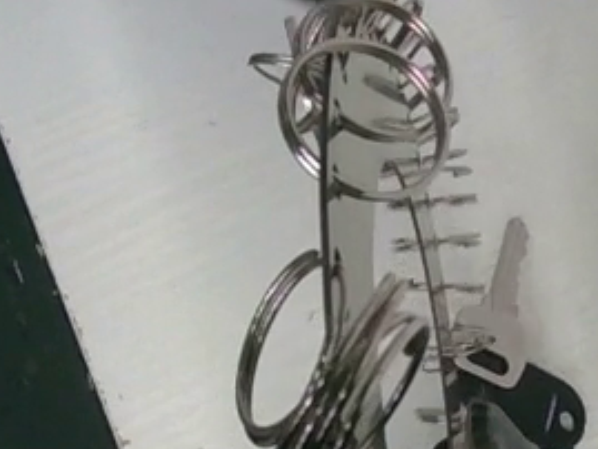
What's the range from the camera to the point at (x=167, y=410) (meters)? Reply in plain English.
In camera coordinates, the point at (x=167, y=410) has a depth of 0.297 meters.

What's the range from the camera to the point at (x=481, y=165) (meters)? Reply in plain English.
In camera coordinates, the point at (x=481, y=165) has a depth of 0.293 meters.

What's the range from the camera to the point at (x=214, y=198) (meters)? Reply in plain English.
In camera coordinates, the point at (x=214, y=198) has a depth of 0.304 meters.

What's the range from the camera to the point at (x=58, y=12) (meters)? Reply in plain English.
In camera coordinates, the point at (x=58, y=12) has a depth of 0.322 meters.

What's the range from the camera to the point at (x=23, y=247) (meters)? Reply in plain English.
In camera coordinates, the point at (x=23, y=247) has a depth of 0.313 meters.

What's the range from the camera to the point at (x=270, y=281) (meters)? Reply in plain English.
In camera coordinates, the point at (x=270, y=281) has a depth of 0.298 meters.

